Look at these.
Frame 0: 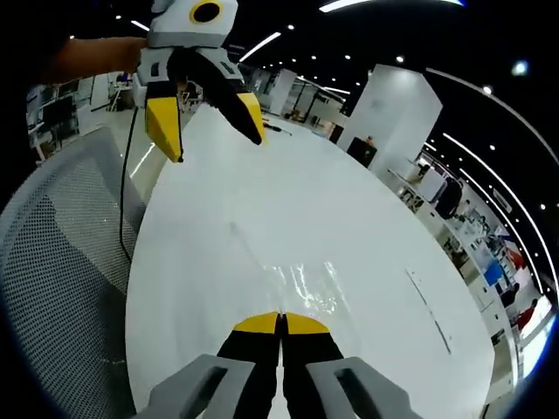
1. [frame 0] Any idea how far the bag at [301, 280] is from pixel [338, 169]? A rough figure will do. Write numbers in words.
Seventy-two centimetres
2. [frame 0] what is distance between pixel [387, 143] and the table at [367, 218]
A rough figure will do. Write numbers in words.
Two hundred twenty-three centimetres
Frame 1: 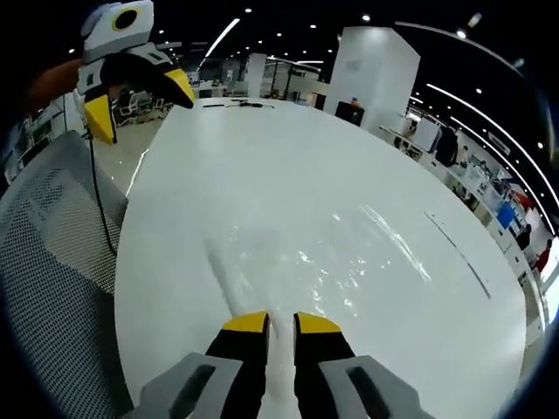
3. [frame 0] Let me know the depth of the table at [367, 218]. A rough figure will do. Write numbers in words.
Fifty-four centimetres
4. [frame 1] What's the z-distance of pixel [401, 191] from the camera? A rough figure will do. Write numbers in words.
Forty centimetres
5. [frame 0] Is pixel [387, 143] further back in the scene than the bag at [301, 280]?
Yes
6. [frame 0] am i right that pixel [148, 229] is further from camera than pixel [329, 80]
No
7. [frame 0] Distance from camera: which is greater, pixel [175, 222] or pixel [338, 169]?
Pixel [338, 169]
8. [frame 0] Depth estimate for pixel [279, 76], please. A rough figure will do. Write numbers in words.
Four hundred seventy-two centimetres
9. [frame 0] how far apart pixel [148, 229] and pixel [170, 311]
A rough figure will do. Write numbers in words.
Fourteen centimetres
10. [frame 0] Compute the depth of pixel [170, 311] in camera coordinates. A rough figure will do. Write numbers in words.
Seventeen centimetres
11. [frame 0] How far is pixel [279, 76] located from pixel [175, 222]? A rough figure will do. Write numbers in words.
Six hundred sixty-seven centimetres
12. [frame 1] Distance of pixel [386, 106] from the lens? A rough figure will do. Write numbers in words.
One hundred ninety-four centimetres
